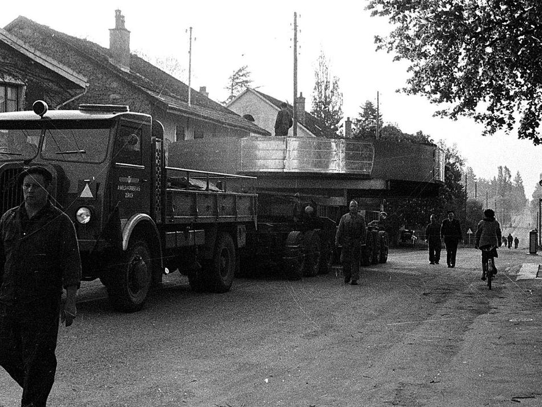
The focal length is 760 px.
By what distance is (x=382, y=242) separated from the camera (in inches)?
993

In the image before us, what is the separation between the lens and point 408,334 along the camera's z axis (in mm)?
9460

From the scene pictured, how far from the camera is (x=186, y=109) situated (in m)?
34.5

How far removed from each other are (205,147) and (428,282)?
9.27 m

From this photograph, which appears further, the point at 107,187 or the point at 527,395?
the point at 107,187

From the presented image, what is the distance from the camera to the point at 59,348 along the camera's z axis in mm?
7915

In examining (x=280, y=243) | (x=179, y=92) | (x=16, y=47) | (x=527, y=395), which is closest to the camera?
(x=527, y=395)

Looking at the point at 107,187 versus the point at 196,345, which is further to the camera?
the point at 107,187

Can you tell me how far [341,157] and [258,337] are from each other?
46.9 ft

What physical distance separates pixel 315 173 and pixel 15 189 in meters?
13.1

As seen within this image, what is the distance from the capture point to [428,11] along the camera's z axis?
59.3ft

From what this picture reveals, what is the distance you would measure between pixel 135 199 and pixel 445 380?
218 inches

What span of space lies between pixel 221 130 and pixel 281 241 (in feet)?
81.3

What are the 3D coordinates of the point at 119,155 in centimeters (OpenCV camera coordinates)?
(-211, -67, 1061)

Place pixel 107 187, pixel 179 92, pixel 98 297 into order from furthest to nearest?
pixel 179 92
pixel 98 297
pixel 107 187

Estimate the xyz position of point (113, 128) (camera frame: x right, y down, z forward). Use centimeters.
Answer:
(-220, -104, 1065)

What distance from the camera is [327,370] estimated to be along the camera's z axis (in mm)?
7161

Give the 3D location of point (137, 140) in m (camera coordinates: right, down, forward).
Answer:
(-1.95, -0.91, 11.08)

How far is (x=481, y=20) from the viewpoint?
57.9 ft

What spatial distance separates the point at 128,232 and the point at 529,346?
17.1 ft

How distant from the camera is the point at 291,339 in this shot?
8823 millimetres

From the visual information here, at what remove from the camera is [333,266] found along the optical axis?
70.9 feet

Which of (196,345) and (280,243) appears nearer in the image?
(196,345)
